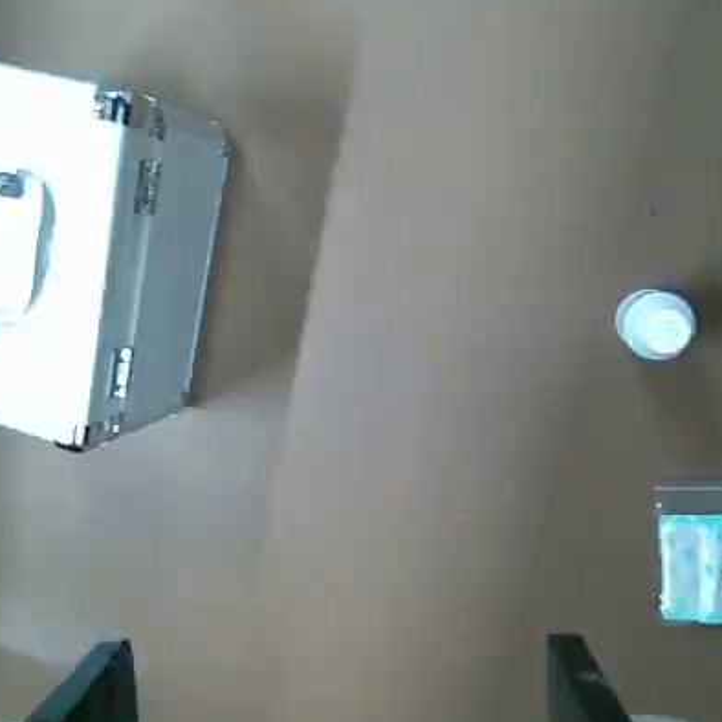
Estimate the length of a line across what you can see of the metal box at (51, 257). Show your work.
True size ≈ 24.2 cm
Opposite edges: (23, 431), (81, 81)
Apparent size = √((81 - 23)² + (431 - 81)²) = 355 px
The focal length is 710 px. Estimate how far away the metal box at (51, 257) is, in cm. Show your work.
Distance from the camera = focal length × true size / apparent size = 710 × 24.2 / 355 = 48.4 cm
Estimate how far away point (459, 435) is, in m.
0.591
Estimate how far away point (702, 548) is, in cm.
55.7
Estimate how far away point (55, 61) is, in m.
0.615
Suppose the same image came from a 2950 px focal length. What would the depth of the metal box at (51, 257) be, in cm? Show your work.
Distance from the camera = focal length × true size / apparent size = 2950 × 24.2 / 355 = 201.1 cm
